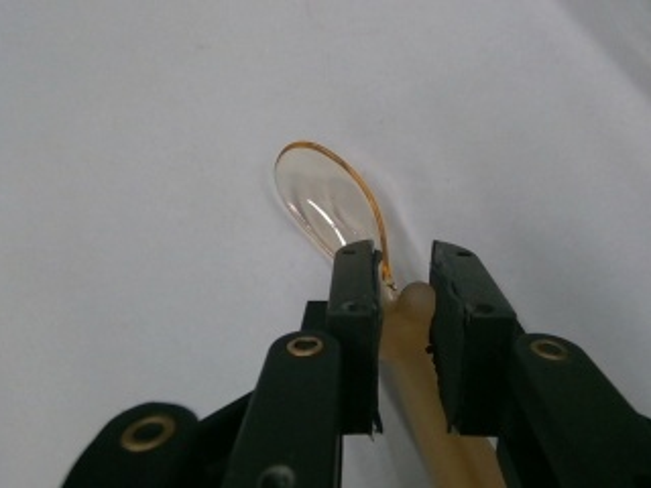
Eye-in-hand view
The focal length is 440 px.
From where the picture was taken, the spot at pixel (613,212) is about 118 millimeters away.
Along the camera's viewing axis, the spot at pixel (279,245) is 128 millimeters out.
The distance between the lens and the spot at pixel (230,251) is 130 millimeters.
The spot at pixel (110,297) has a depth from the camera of 129 millimeters.
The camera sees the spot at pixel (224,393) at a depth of 115 millimeters.
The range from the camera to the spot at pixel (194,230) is 134 millimeters.
